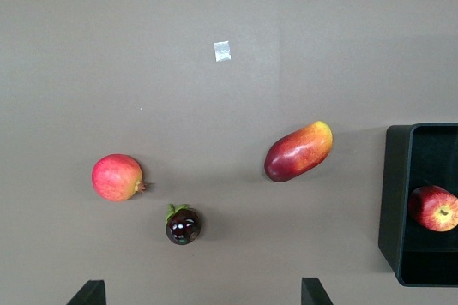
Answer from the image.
If I exchange the positions of the apple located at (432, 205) and the small dark fruit located at (183, 228), which way does the small dark fruit located at (183, 228) travel in this photo, right or left? right
One statement says the apple is right of the image centre; another says it is left. Which should be rejected, the second or the first? the second
Which way does the box located at (453, 157) travel if it's shoved inward, toward the photo's middle, left or right? left
